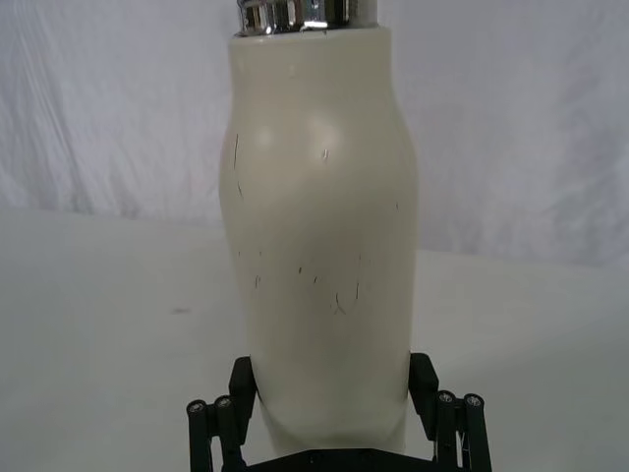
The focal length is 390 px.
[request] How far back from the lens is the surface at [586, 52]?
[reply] 13.5 inches
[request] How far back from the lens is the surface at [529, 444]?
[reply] 8.5 inches
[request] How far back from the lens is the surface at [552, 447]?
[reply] 8.3 inches
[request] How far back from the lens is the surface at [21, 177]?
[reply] 28.2 inches
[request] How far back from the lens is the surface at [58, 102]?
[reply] 23.8 inches
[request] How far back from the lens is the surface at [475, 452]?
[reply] 5.2 inches
